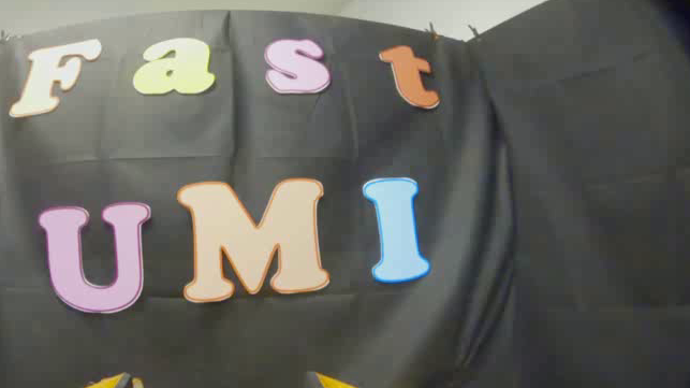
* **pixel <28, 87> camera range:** 0.725 m.
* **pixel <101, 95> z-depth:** 0.794 m.
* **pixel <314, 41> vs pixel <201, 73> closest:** Pixel <201, 73>.
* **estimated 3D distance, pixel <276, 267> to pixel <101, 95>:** 0.743 m.
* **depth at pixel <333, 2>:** 1.701 m.
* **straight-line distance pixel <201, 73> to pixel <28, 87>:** 0.575 m.
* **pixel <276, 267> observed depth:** 0.788 m.
